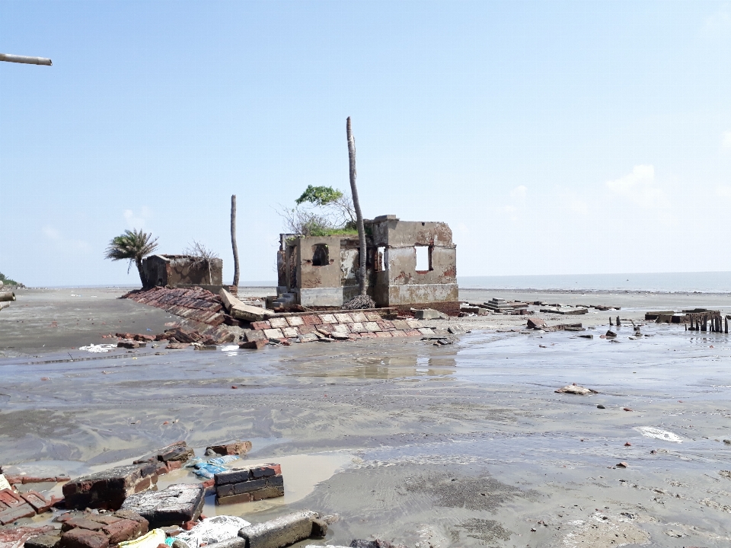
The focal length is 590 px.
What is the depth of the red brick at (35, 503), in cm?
405.5
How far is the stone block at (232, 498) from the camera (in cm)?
413.3
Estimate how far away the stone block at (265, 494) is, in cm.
421.9
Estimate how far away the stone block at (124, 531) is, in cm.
337.7
